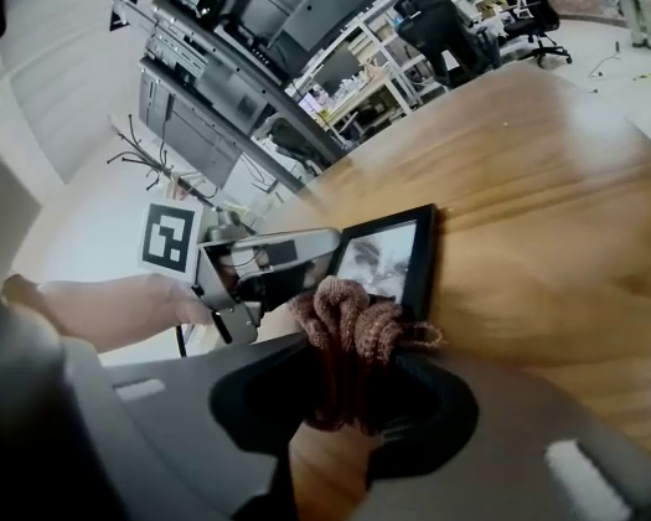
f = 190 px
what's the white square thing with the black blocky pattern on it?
It's a fiducial marker tag.
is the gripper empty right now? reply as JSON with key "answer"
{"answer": "no"}
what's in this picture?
A gripper pinches a bunched brown cloth over a wooden table, with a second hand-held gripper by a black-framed picture and an office area behind.
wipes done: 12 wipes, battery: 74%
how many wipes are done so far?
12 wipes are done so far.
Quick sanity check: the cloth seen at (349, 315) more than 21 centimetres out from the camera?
no
